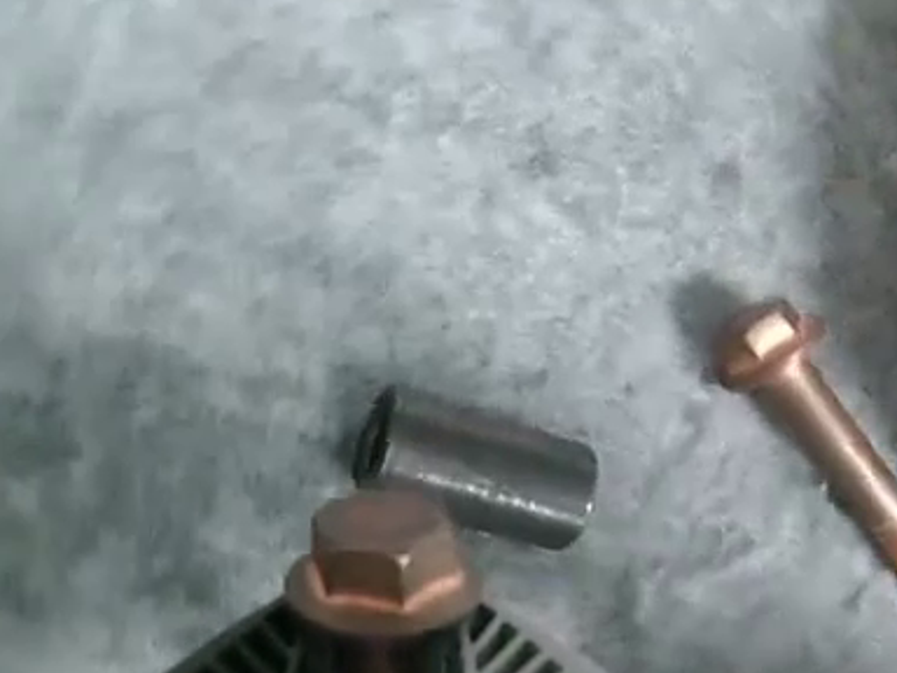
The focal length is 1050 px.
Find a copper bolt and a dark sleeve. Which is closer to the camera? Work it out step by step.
Copper bolt: at (384, 583), depth ≈ 10.6 cm
Dark sleeve: at (482, 466), depth ≈ 15.9 cm
Compare the depths: 10.6 < 15.9
Closer to the camera: copper bolt
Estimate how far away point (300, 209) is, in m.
0.174
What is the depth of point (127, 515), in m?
0.153
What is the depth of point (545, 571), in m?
0.174
